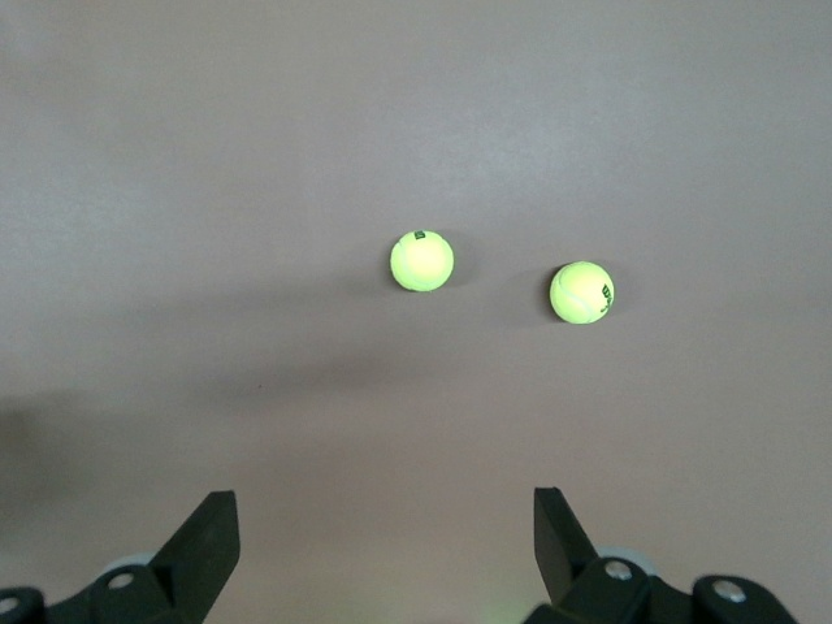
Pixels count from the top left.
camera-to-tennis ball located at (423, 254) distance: 52.4cm.
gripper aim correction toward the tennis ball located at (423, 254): Right: 1.8cm / up: 8.0cm.
